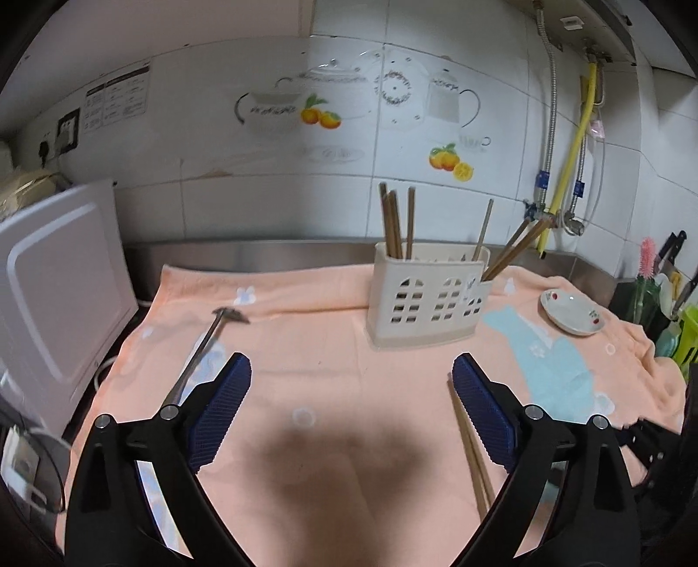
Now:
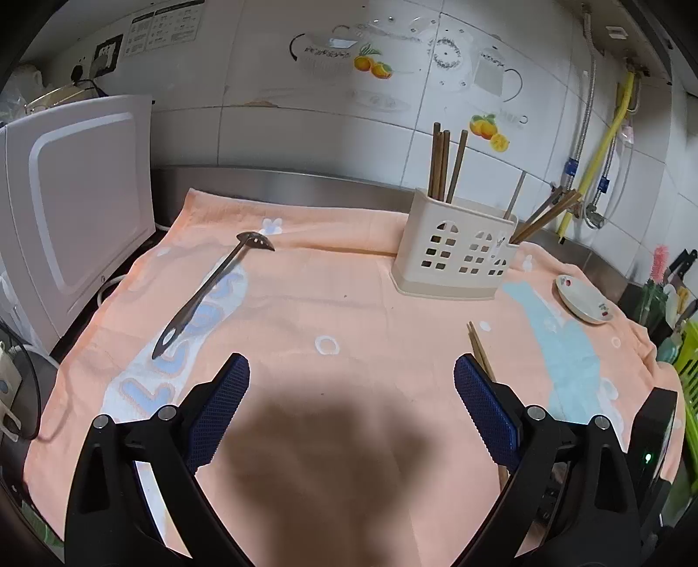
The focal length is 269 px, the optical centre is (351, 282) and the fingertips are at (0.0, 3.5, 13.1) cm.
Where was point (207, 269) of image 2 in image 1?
[188, 349]
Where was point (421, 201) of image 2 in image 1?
[381, 262]
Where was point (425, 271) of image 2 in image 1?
[396, 326]
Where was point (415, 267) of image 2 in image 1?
[386, 324]
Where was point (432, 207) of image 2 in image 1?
[392, 267]
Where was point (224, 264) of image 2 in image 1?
[203, 343]
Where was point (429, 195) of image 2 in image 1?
[387, 255]
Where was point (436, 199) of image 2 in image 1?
[395, 259]
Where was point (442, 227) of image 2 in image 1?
[406, 284]
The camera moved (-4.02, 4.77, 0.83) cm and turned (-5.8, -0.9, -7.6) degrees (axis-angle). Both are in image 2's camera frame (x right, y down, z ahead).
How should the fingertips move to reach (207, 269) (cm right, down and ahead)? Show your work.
In image 1: (188, 349)
Lens distortion: too large to triangulate
Depth by eye ≈ 31.2 cm
Right of the camera ≈ -18.6 cm
Down from the camera ≈ -1.7 cm
From the fingertips = (right, down, depth) − fingertips = (-18.6, -1.7, 31.2) − (0.0, 3.5, 13.1) = (-18.6, -5.2, 18.1) cm
Between the fingers? no
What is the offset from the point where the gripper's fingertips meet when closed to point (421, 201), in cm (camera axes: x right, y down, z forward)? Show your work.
In image 1: (381, 262)
Lens distortion: too large to triangulate
Depth by eye ≈ 32.3 cm
Right of the camera ≈ 8.8 cm
Down from the camera ≈ -10.2 cm
From the fingertips = (right, down, depth) − fingertips = (8.8, -10.2, 32.3) − (0.0, 3.5, 13.1) = (8.8, -13.7, 19.2) cm
Between the fingers? no
